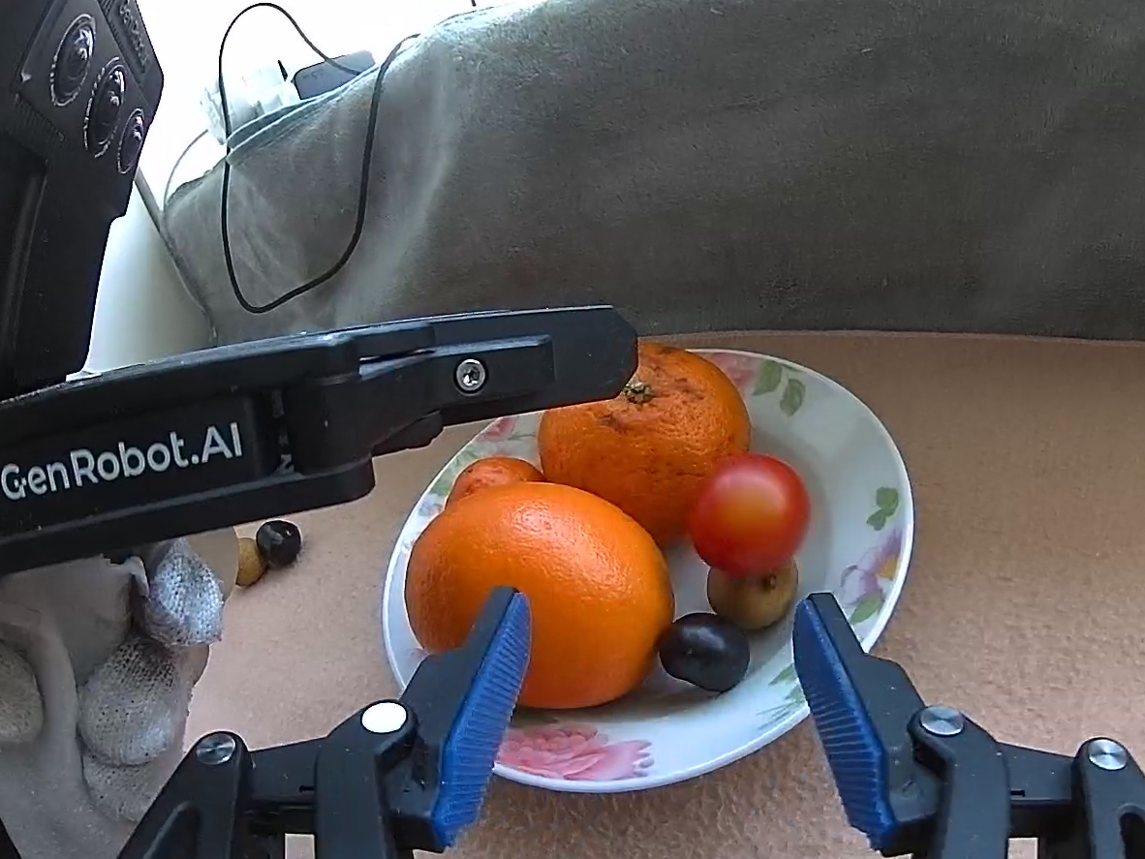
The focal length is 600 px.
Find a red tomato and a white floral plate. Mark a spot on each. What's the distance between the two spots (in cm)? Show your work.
Red tomato: at (752, 506), depth ≈ 13.9 cm
White floral plate: at (665, 734), depth ≈ 14.1 cm
Offset across the image ≈ 6.3 cm
Depth offset = 14.1 − 13.9 = 0.2 cm
Distance = √(offset across the image² + depth offset²) = √(6.3² + 0.2²) = 6.3 cm
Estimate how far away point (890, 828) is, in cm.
6.0
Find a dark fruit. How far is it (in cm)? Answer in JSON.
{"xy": [703, 651], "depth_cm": 14.8}
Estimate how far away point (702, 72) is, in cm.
19.1
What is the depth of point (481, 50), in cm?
20.8
